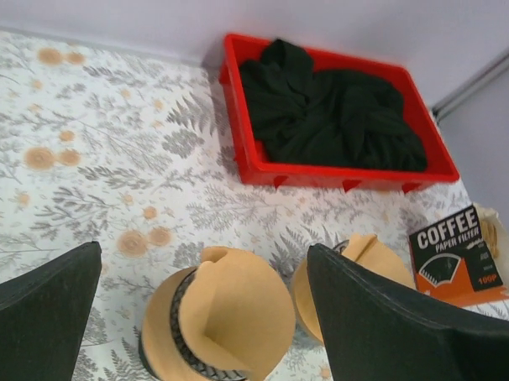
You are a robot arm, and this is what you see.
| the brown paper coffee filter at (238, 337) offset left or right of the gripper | 2.8 centimeters to the right |
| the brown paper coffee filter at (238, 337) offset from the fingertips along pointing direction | 3.3 centimeters |
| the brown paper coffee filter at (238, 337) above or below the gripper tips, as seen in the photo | below |
